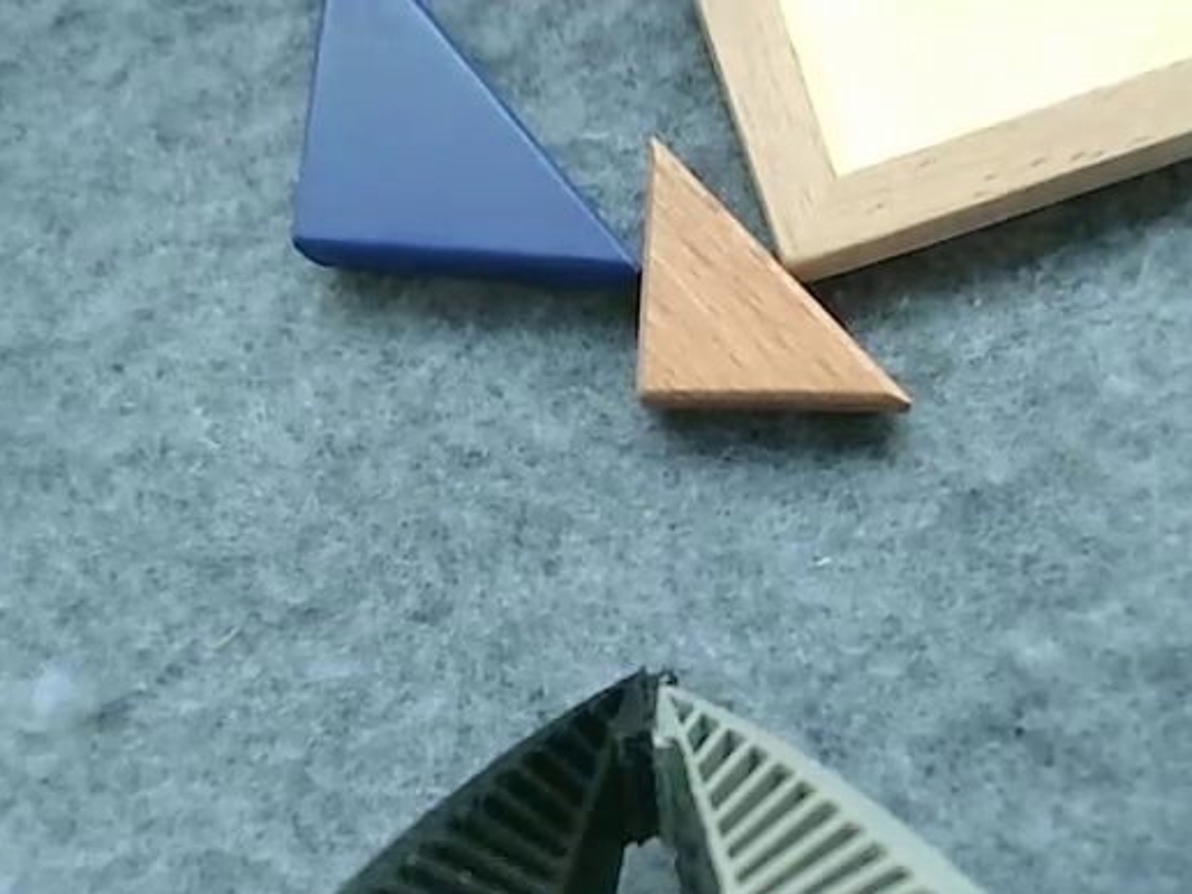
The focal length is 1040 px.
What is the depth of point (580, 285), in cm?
13.8
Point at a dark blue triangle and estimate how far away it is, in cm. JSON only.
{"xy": [423, 160], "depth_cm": 13.7}
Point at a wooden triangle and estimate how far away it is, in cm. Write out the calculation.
Location: (724, 322)
Edges: (651, 403), (785, 269)
Apparent size = √((785 − 651)² + (403 − 269)²) = 190 px
True size ≈ 2.3 cm
Depth = focal length × true size ÷ apparent size = 1040 × 2.3 ÷ 190 = 12.6 cm
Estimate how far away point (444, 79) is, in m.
0.138
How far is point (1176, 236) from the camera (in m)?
0.133
